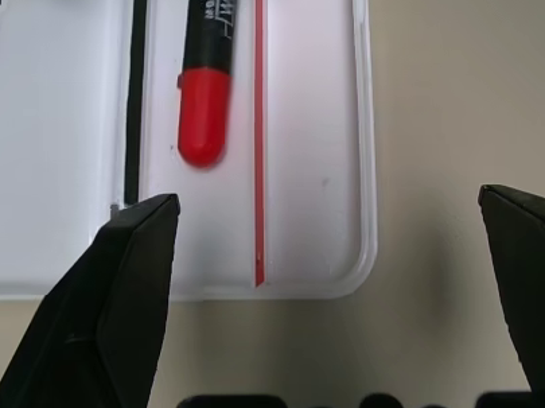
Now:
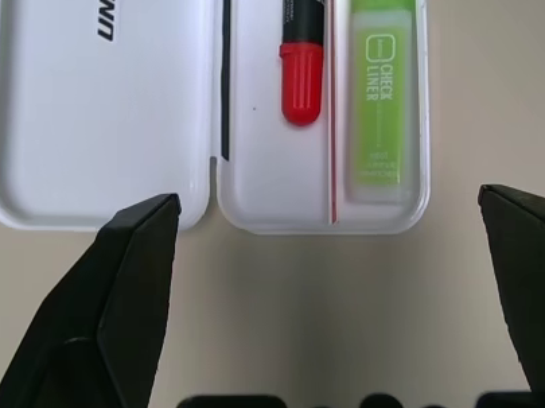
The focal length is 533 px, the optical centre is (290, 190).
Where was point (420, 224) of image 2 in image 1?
[366, 284]
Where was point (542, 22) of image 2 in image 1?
[505, 45]
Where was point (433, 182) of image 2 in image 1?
[381, 235]
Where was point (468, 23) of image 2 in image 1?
[419, 47]
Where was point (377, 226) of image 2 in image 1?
[312, 290]
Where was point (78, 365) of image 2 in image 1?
on the gripper
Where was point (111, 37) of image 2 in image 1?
out of view
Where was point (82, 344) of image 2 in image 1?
on the gripper
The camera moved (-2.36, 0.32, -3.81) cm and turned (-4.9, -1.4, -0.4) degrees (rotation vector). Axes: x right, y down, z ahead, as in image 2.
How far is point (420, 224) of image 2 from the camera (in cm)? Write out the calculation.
Match in image 1: (366, 284)
Lens distortion: small
With the camera's turn undone = (366, 284) rotated by (4.9, 1.4, 0.4) degrees = (378, 238)
Disparity in x = 378 - 420 = -42 px
Pixels from centre = 378 - 290 = 88 px
Depth = (focal length × move right - pixels from centre × move ahead) / disparity = (533 × (-2.36) - 88 × (-3.81)) / (-42) = (-1257.88 - (-335.28)) / (-42) = -922.6 / (-42) = 22.0 cm
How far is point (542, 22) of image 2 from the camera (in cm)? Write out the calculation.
Match in image 1: (505, 45)
Lens distortion: small
With the camera's turn undone = (505, 45) rotated by (4.9, 1.4, 0.4) degrees = (528, -5)
Disparity in y = -5 - 22 = -27 px
Pixels from centre = -5 - 190 = -195 px
Depth = (focal length × move down - pixels from centre × move ahead) / disparity = (533 × 0.32 - (-195) × (-3.81)) / (-27) = (170.56 - 742.95) / (-27) = -572.39 / (-27) = 21.2 cm
